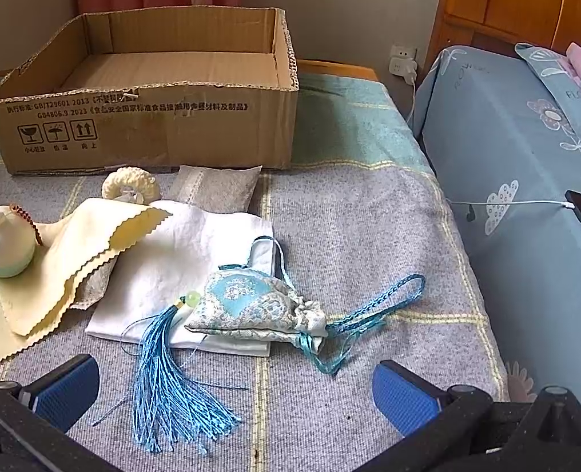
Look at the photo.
The surface at (112, 23) is farther from the camera than the surface at (277, 399) by 234 mm.
The surface at (314, 312) is at a depth of 226 mm.
The distance between the lens and the surface at (268, 135) is 316 mm.
The camera is separated from the surface at (211, 120) by 304 mm.
The distance between the camera and the surface at (416, 60) comes out to 1270 mm.
A straight line from the surface at (416, 60) to the surface at (268, 135) would be 1160 mm long.
A straight line from the surface at (277, 399) to the surface at (314, 312) would be 51 mm long.
